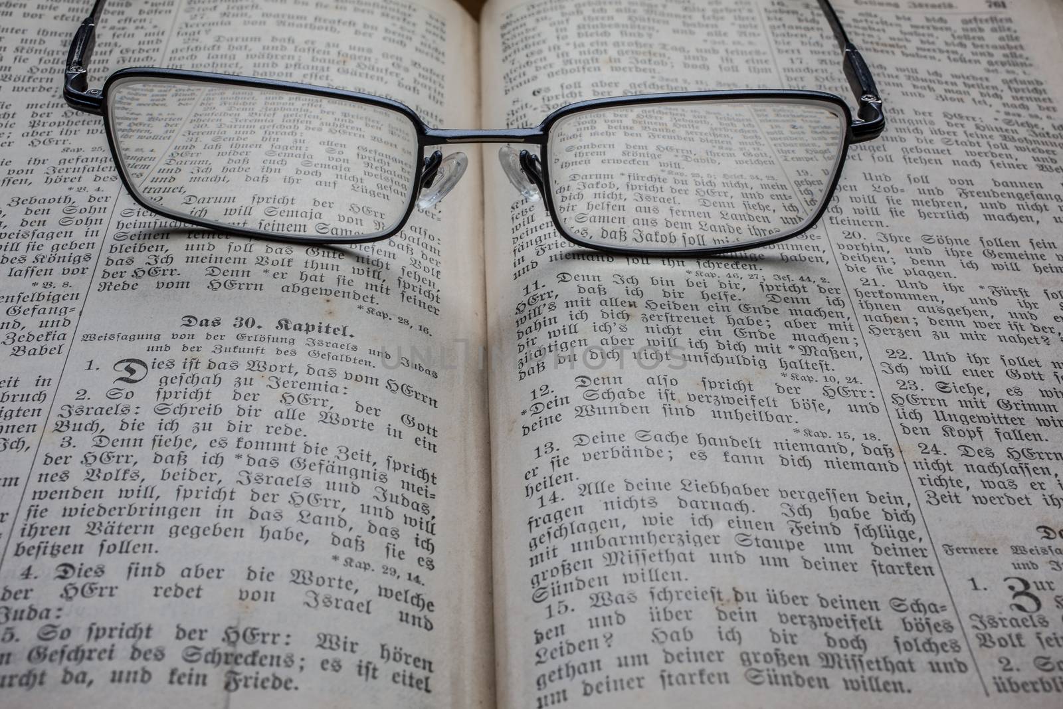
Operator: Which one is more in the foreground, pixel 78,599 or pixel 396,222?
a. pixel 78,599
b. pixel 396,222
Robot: a. pixel 78,599
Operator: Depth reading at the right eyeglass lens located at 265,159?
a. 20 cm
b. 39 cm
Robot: a. 20 cm
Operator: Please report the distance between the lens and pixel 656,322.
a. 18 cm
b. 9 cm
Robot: a. 18 cm
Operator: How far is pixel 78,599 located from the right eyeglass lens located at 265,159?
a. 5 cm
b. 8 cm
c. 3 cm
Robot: b. 8 cm
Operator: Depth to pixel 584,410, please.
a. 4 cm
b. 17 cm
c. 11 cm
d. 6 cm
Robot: b. 17 cm
